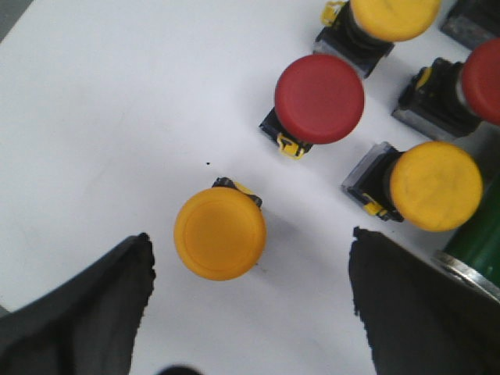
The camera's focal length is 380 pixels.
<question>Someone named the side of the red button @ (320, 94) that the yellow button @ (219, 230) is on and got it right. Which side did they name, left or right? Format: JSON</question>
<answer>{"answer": "left"}</answer>
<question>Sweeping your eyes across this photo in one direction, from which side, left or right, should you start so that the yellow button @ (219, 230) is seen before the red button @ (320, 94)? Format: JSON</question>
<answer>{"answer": "left"}</answer>
